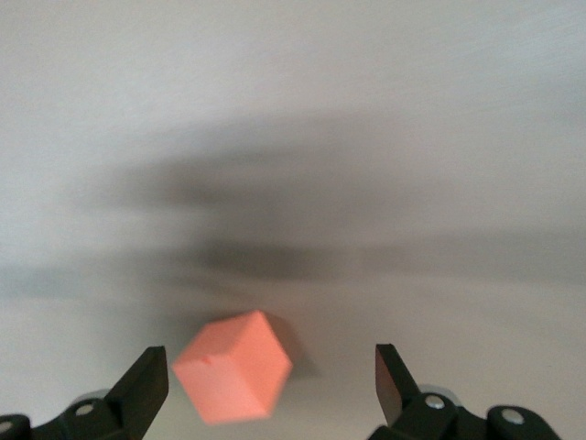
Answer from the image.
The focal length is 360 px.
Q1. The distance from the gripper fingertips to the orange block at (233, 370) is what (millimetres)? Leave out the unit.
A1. 94

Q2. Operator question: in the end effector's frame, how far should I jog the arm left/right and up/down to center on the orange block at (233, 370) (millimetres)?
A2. 31 to the left, then 51 down

